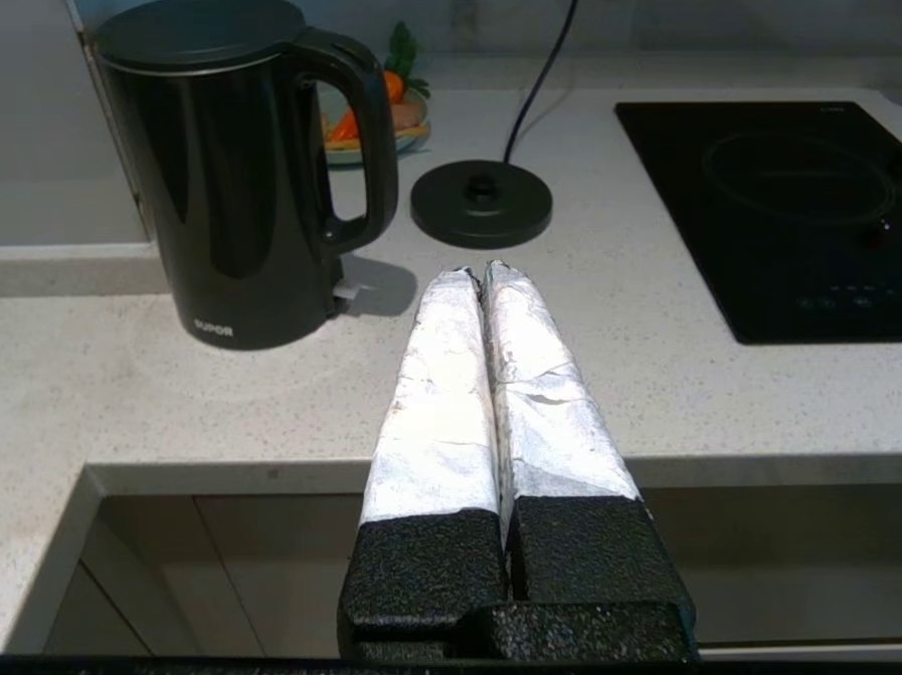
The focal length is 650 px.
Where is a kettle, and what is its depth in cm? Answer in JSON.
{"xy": [214, 60], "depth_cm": 37.0}
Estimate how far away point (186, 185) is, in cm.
42.3
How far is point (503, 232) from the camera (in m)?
0.613
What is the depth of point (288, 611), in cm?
63.1
